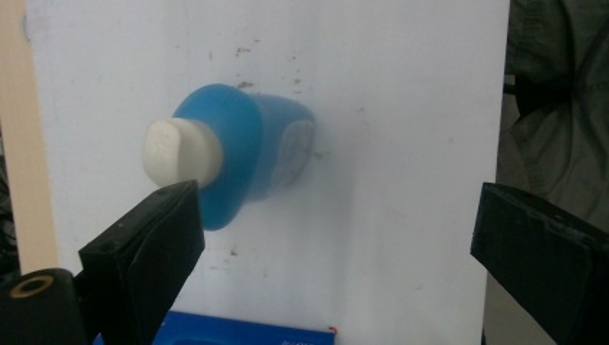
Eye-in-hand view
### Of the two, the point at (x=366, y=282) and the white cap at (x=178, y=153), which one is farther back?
point at (x=366, y=282)

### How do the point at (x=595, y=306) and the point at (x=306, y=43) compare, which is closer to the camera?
point at (x=595, y=306)

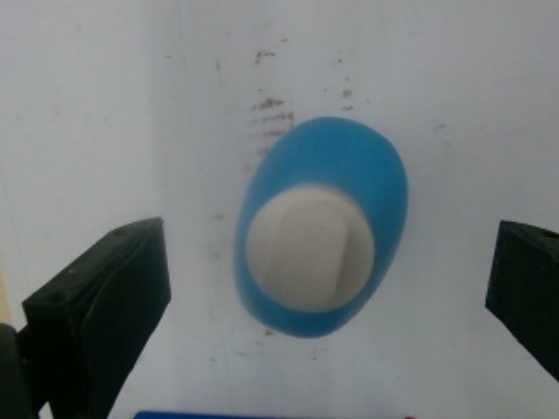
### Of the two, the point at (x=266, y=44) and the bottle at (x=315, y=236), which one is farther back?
point at (x=266, y=44)

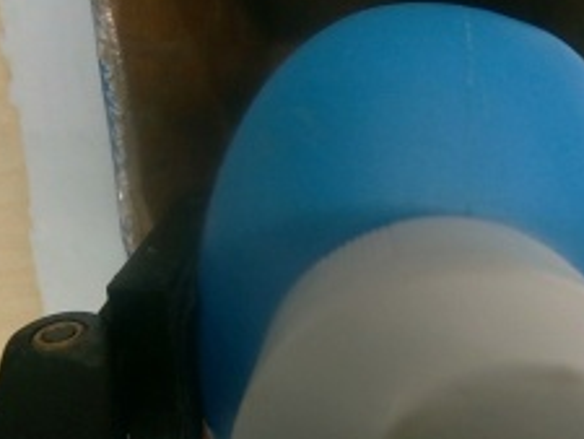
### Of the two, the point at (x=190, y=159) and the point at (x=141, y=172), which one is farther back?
point at (x=190, y=159)

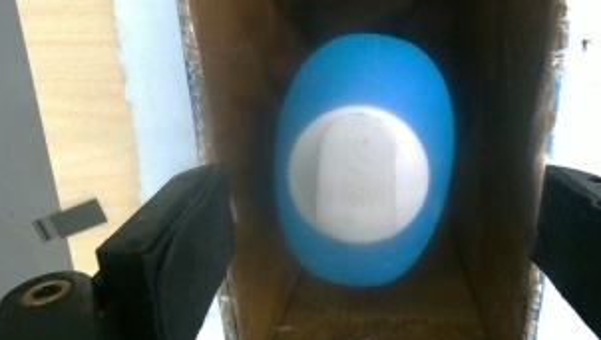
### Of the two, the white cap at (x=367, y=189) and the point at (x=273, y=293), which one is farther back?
point at (x=273, y=293)

